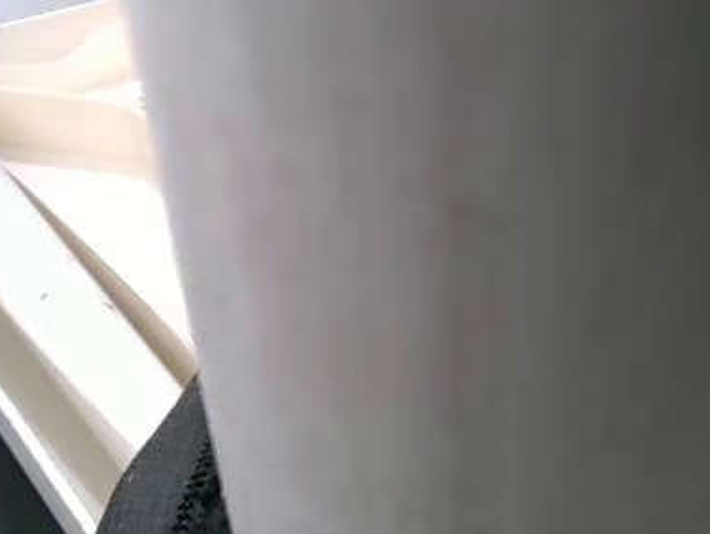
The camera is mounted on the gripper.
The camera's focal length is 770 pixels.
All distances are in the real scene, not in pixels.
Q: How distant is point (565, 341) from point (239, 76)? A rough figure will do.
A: 3cm
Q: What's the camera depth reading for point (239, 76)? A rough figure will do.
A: 5cm
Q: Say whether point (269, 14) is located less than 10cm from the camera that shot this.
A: yes
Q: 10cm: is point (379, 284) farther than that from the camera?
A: no
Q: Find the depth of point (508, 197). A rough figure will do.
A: 4cm
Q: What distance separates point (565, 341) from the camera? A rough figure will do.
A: 5cm
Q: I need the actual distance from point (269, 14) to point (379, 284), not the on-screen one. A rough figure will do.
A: 2cm
